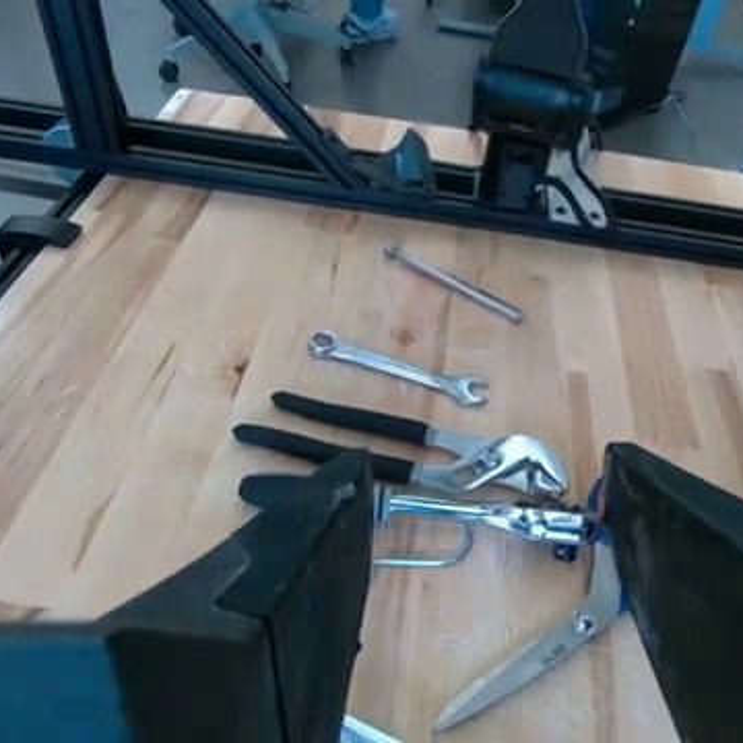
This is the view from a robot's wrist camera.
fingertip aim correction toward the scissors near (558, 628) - right: 5.9 centimetres, then down: 19.1 centimetres
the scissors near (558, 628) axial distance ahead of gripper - 17.7 centimetres
